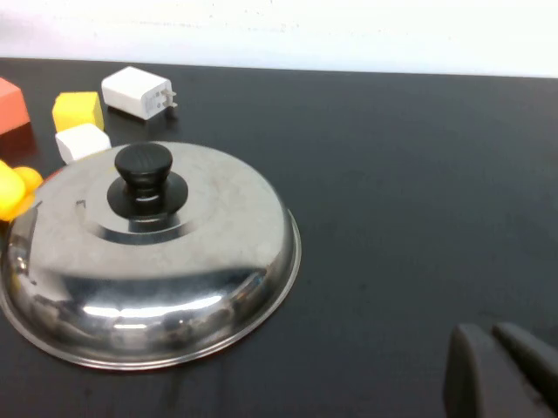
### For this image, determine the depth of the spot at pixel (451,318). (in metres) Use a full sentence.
The spot at pixel (451,318) appears at a camera distance of 0.357 m.

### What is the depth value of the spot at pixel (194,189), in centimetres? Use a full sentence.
The spot at pixel (194,189) sits 40.0 cm from the camera.

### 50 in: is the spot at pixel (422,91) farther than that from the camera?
No

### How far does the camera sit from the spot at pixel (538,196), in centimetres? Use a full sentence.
Along the camera's viewing axis, the spot at pixel (538,196) is 47.2 cm out.

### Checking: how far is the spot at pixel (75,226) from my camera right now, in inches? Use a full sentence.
The camera is separated from the spot at pixel (75,226) by 14.3 in.

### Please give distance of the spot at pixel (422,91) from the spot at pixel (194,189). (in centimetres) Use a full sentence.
Measured point to point, the spot at pixel (422,91) and the spot at pixel (194,189) are 34.6 cm apart.

